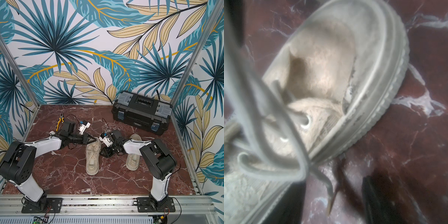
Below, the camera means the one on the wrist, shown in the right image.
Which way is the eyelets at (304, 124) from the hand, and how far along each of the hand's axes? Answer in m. left 0.018 metres, up 0.045 metres, forward 0.005 metres
